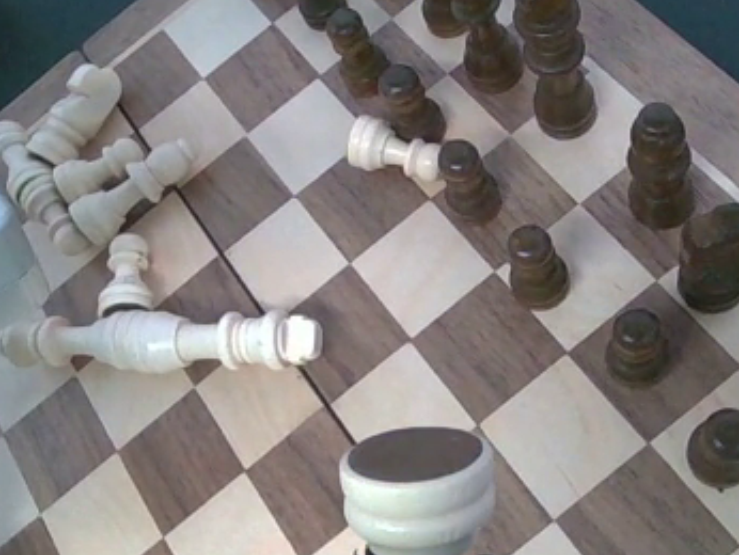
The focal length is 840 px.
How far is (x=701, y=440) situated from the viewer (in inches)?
6.97

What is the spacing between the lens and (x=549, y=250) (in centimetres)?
20.0

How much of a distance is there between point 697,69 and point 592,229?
56mm

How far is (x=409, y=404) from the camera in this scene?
0.723 ft

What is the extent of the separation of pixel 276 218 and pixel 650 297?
0.112 metres

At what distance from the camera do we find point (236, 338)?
0.228 metres

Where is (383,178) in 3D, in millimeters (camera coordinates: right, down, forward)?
(4, -29, 250)

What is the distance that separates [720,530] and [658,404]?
0.032 m

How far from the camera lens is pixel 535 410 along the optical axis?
0.209 m

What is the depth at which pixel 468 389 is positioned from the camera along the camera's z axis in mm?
217

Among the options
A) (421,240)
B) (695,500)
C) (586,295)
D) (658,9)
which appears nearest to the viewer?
(695,500)

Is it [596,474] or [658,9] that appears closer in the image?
[596,474]

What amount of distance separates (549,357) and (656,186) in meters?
0.050

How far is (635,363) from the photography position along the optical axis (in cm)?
19.1

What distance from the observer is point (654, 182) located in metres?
0.200

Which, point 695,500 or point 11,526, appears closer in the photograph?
point 695,500

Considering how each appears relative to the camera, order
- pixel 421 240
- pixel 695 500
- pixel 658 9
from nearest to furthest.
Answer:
1. pixel 695 500
2. pixel 421 240
3. pixel 658 9

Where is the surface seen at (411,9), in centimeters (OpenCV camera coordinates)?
(1.4, -8.5, 27.1)

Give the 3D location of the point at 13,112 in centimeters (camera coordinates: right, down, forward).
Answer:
(-12.8, -5.9, 30.9)

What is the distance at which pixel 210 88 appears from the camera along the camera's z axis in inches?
11.19

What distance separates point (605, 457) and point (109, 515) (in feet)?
0.454

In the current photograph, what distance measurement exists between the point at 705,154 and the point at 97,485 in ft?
0.637
